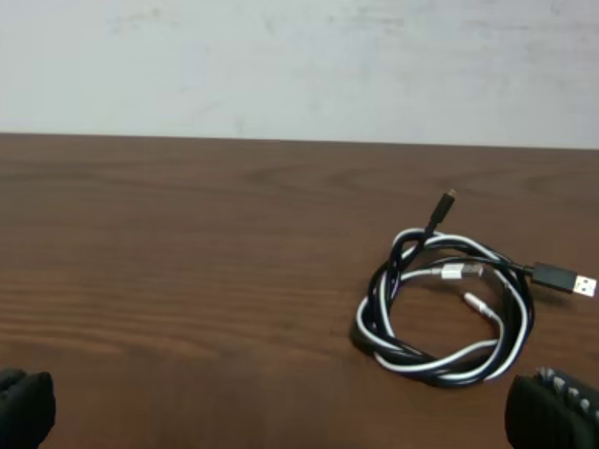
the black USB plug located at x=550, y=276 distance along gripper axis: 9 inches.
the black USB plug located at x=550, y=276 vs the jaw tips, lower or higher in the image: Higher.
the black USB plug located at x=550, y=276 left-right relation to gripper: Right.
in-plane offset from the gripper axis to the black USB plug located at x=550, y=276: Right by 7 inches, down by 5 inches.
